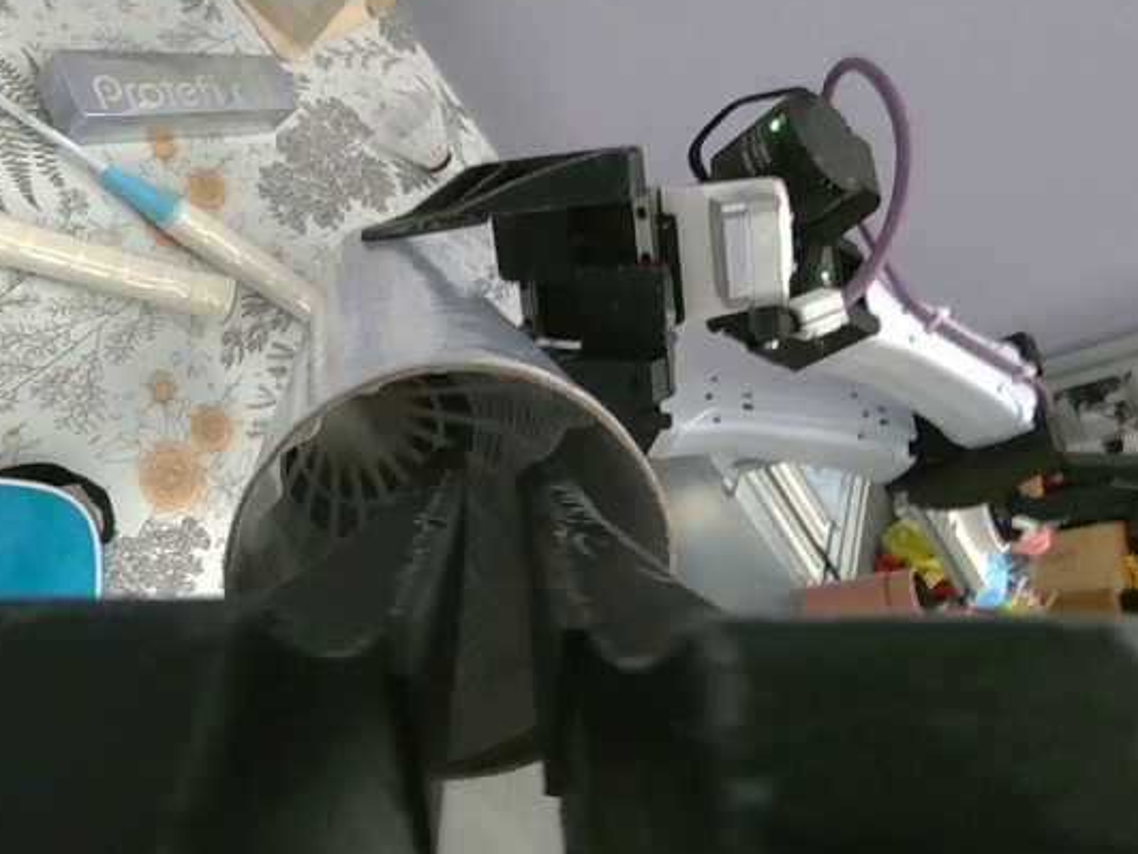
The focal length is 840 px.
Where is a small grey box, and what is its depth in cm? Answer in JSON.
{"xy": [101, 97], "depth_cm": 49.4}
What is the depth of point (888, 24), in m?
0.693
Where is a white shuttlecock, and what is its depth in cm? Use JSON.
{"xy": [409, 129], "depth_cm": 71.9}
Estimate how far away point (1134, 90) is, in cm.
64.5
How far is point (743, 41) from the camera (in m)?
0.752
